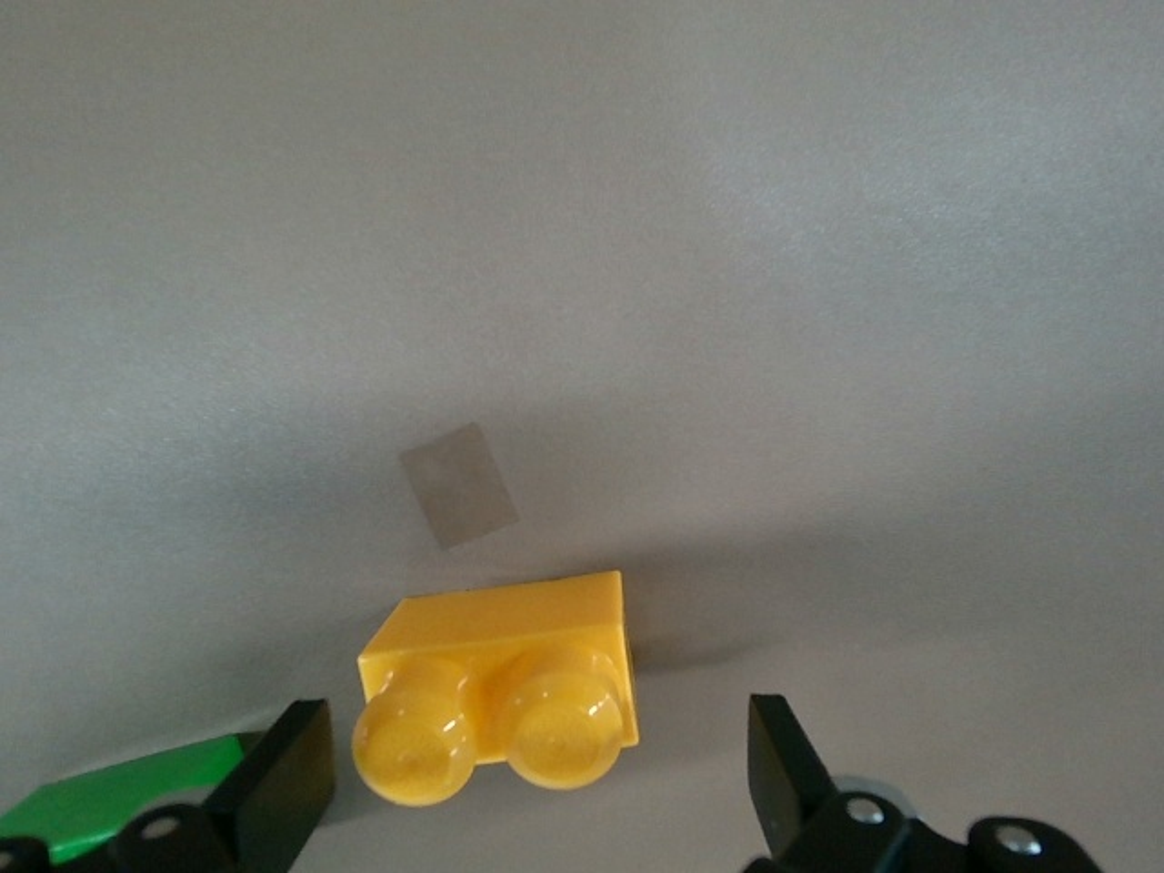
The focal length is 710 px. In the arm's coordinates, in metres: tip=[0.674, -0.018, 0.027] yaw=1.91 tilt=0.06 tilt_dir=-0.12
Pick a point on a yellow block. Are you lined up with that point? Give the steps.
Yellow block: pixel (511, 673)
Where the gripper would land: (543, 710)
Gap right in the image ≈ -0.007 m
Gap up in the image ≈ 0.011 m
Image right, in the arm's axes = (cos(yaw), sin(yaw)) = (cos(1.91), sin(1.91)) = (-0.333, 0.943)
Image up, in the arm's axes = (-sin(yaw), cos(yaw)) = (-0.943, -0.333)
Move = gap right × image right + gap up × image up = -0.007 × (-0.333, 0.943) + 0.011 × (-0.943, -0.333) = (-0.008, -0.010) m
Goal = tip + move = (0.674, -0.018) + (-0.008, -0.010) = (0.666, -0.028) m
Length of the move = √((-0.008)² + (-0.010)²) = 0.013 m
Lined up (within 0.02 m)? 0.013 < 0.02, so yes
